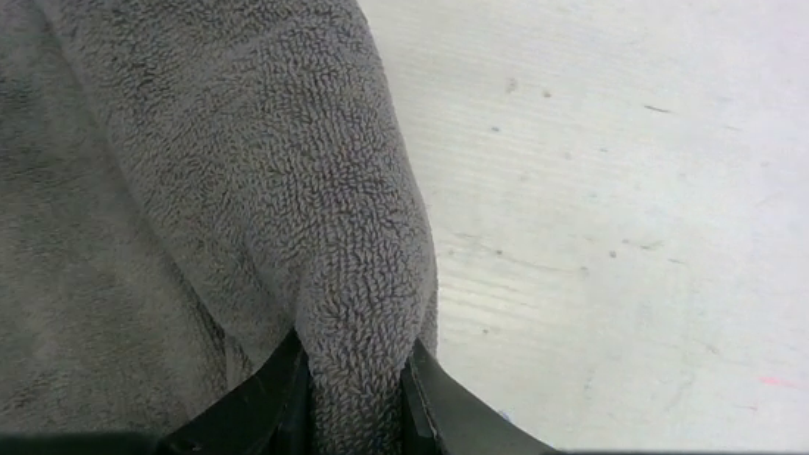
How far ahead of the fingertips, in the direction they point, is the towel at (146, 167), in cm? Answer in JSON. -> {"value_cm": 4.5}
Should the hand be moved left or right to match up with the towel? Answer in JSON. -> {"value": "left"}
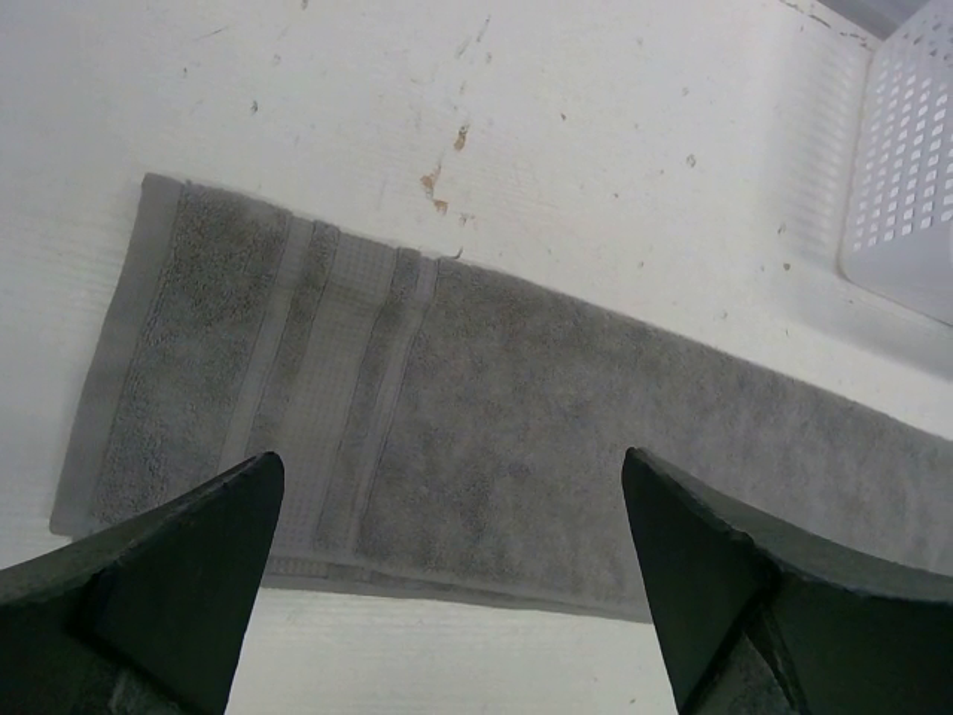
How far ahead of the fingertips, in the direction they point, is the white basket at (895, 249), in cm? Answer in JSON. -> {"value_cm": 22.4}
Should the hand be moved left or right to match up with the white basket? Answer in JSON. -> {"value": "right"}
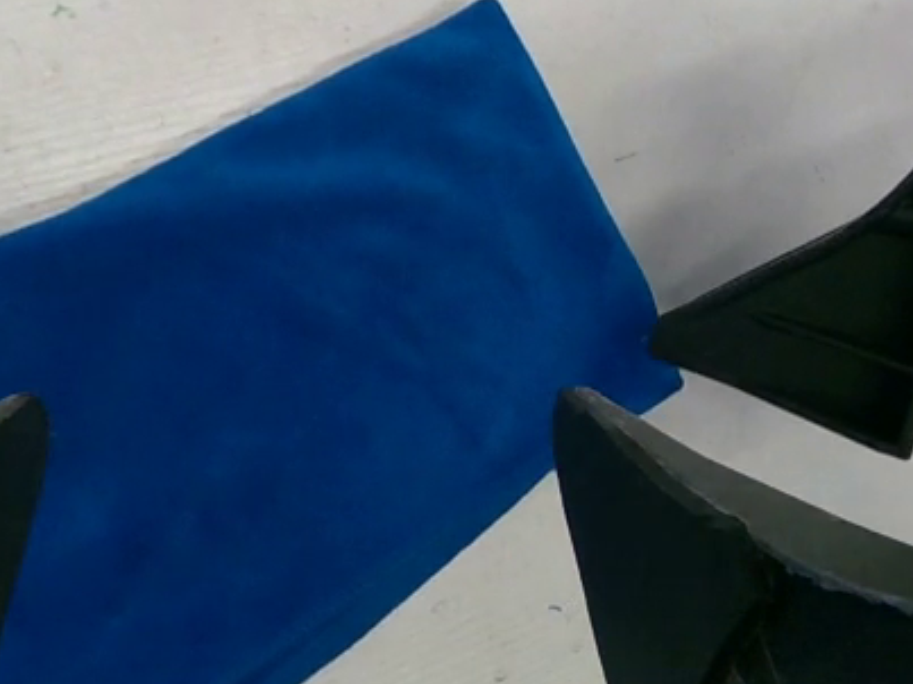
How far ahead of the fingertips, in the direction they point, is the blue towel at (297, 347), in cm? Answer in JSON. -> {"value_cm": 8.3}
